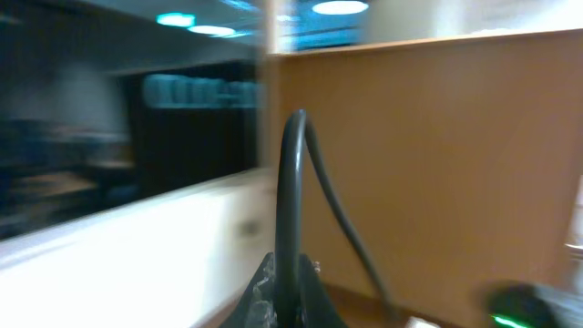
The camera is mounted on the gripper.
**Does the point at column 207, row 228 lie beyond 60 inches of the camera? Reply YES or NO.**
NO.

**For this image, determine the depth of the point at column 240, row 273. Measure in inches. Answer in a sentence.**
It's about 37.8 inches away.

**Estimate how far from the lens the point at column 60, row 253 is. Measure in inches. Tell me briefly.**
Estimated at 23.1 inches.

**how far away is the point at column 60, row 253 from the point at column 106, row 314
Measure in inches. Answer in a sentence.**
I get 6.7 inches.

